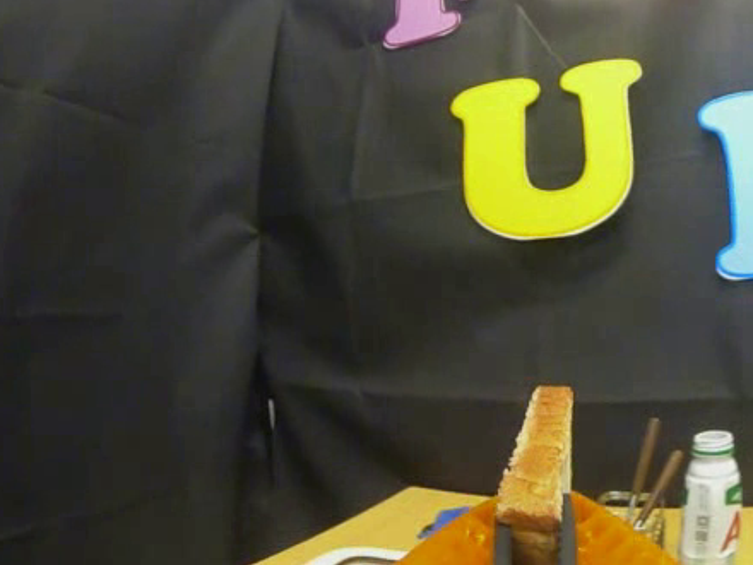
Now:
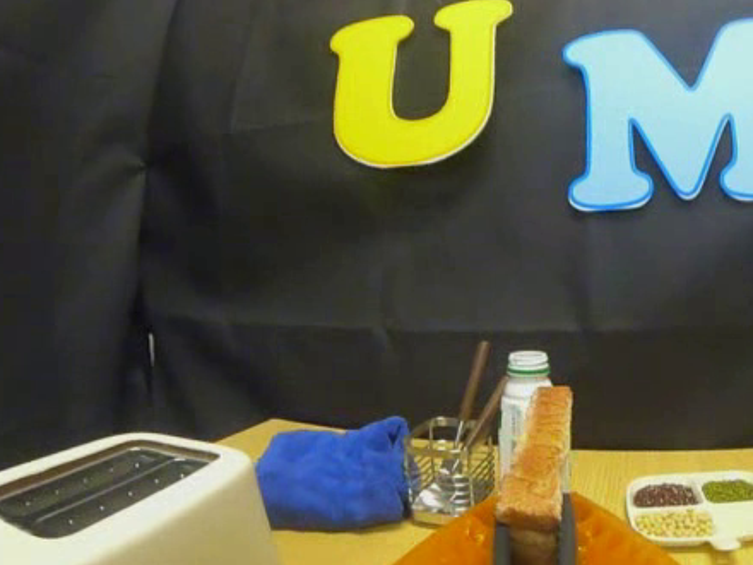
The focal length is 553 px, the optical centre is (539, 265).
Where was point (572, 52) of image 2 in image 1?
[707, 116]
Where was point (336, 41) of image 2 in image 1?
[457, 105]
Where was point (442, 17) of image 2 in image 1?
[569, 80]
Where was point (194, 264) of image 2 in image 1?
[320, 335]
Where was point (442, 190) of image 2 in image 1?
[583, 260]
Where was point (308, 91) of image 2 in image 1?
[432, 157]
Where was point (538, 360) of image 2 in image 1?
[723, 441]
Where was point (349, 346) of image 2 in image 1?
[497, 418]
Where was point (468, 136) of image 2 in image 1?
[610, 206]
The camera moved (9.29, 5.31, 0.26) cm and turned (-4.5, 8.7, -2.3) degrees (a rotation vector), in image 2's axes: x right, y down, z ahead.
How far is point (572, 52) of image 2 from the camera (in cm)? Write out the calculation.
Same point in image 1: (707, 116)
Lens distortion: too large to triangulate
Depth ~ 73.3 cm
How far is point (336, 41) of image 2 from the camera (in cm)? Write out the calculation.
Same point in image 1: (457, 105)
Lens distortion: too large to triangulate
Depth ~ 80.6 cm
